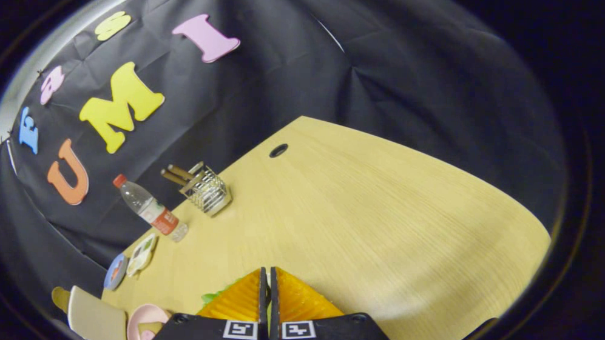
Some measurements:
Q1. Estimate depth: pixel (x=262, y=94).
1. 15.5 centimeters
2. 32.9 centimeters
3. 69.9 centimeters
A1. 3

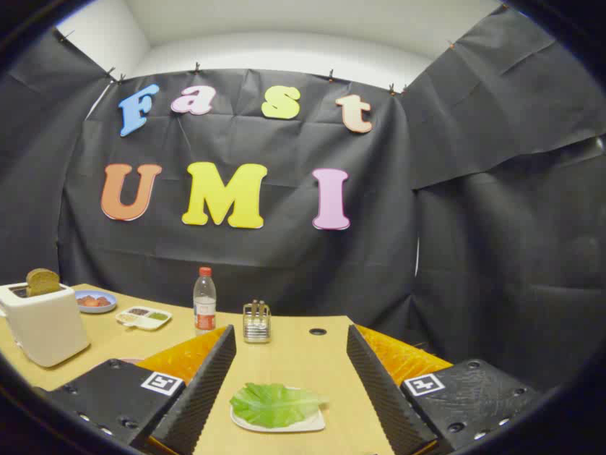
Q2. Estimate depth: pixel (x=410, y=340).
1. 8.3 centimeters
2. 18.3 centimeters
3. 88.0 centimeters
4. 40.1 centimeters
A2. 3

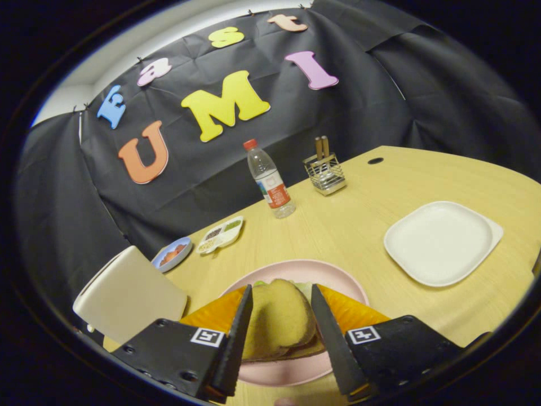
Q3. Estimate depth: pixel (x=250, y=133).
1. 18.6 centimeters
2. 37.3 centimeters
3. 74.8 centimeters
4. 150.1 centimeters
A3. 3

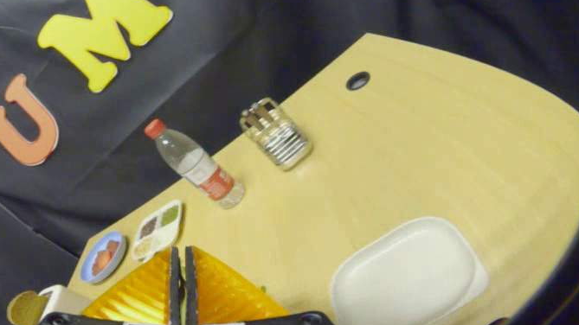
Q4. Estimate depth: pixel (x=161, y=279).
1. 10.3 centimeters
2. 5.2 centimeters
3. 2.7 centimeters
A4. 1

